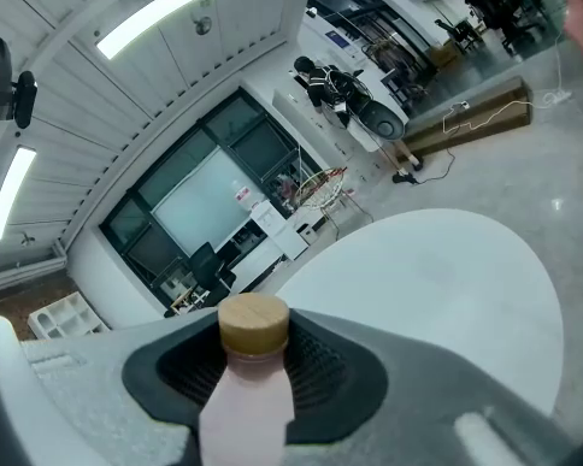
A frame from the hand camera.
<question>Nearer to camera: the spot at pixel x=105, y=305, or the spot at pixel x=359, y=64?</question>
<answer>the spot at pixel x=105, y=305</answer>
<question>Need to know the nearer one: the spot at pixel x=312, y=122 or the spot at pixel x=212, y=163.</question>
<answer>the spot at pixel x=312, y=122</answer>
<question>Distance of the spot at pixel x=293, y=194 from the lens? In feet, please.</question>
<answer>roughly 9.6 feet</answer>
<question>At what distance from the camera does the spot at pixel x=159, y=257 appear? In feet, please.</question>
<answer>roughly 8.4 feet</answer>
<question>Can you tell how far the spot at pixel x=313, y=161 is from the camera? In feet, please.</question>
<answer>roughly 9.3 feet</answer>
